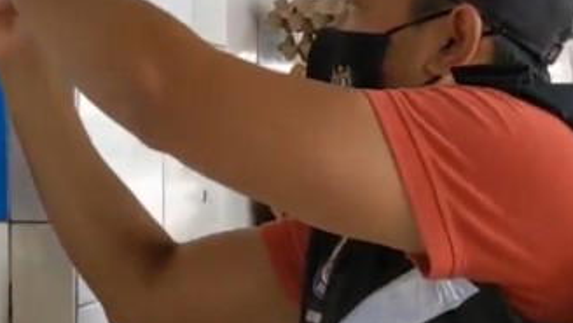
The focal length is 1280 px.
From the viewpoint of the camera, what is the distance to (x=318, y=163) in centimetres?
97

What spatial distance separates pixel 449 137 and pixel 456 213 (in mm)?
60

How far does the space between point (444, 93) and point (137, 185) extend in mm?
599

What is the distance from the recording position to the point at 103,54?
1016 millimetres

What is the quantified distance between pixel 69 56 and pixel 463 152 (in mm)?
328

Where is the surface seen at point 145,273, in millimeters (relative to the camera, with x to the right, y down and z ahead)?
(-158, 126, 1434)

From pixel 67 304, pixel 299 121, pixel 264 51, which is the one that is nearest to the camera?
pixel 299 121

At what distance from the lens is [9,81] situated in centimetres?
135

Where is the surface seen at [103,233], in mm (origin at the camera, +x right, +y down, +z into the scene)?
(-197, 77, 1374)

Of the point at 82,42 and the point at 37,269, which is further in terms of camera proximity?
the point at 37,269

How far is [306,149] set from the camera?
0.96 m

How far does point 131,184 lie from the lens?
5.05ft

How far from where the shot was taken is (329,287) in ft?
4.01

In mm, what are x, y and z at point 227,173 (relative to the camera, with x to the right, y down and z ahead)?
(-45, 9, 984)

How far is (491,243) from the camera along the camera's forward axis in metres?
1.03

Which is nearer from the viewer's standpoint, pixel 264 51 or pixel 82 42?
pixel 82 42

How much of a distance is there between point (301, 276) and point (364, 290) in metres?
0.26

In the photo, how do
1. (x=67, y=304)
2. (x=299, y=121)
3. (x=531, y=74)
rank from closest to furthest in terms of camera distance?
(x=299, y=121) < (x=531, y=74) < (x=67, y=304)

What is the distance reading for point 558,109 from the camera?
3.54ft

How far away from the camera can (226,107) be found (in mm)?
970

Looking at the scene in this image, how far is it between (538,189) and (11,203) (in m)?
0.64

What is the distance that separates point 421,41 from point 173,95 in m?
0.36

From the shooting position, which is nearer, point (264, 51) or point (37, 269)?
point (37, 269)
